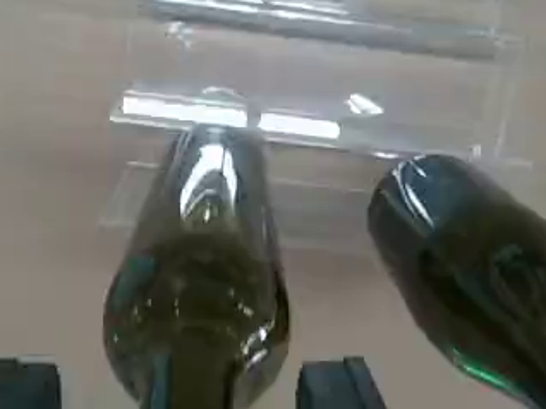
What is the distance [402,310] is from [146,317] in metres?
0.451

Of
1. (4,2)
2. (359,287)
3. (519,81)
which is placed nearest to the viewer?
(4,2)

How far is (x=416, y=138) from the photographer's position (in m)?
0.596

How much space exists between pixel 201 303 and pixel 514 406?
1.805 feet

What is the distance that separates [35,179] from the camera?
0.583 m

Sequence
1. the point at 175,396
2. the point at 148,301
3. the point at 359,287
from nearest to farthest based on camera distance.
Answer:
the point at 175,396, the point at 148,301, the point at 359,287

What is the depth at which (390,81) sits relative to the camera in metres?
0.580

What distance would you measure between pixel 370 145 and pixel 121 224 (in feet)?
0.769

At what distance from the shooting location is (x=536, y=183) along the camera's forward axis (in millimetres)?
617

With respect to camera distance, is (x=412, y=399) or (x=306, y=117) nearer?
(x=306, y=117)

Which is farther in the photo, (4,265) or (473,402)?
(473,402)

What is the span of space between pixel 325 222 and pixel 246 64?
161 millimetres

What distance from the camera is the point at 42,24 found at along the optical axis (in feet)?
1.785

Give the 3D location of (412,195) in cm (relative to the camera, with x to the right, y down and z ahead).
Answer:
(8.1, -0.6, 39.8)

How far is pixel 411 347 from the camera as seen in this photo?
2.161 ft

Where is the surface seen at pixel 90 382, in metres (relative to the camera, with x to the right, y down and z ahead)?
(-0.179, 0.174, 0.647)

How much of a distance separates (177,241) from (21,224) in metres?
0.394

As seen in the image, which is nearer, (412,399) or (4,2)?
(4,2)

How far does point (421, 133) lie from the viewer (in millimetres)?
595

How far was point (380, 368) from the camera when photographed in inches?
26.07

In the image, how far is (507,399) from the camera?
0.683 meters

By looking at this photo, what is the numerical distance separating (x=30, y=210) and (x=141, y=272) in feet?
1.274

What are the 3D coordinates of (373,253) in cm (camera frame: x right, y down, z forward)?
(9.2, 4.5, 62.7)
